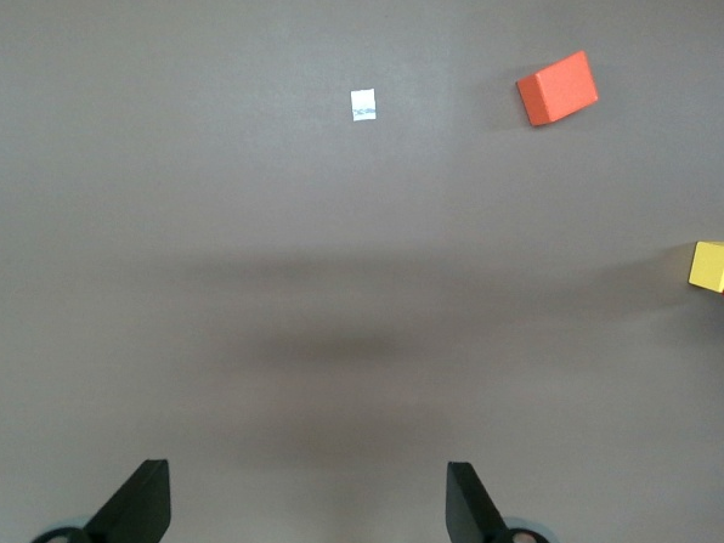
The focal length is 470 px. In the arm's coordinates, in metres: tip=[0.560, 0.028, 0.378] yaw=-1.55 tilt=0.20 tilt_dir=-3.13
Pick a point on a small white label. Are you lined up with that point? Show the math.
Small white label: pixel (363, 105)
Going straight down, the gripper lands at: (329, 253)
Offset right in the image ≈ 0.040 m
Offset up in the image ≈ 0.157 m
Image right, in the arm's axes = (cos(yaw), sin(yaw)) = (cos(-1.55), sin(-1.55)) = (0.021, -1.000)
Image up, in the arm's axes = (-sin(yaw), cos(yaw)) = (1.000, 0.021)
Move = offset right · image right + offset up · image up = 0.040 · (0.021, -1.000) + 0.157 · (1.000, 0.021) = (0.158, -0.037) m
Target = tip + move = (0.560, 0.028) + (0.158, -0.037) = (0.718, -0.009) m
Length of the move = √(0.158² + (-0.037)²) = 0.162 m
Lined up (within 0.02 m)? 0.162 ≥ 0.02, so no
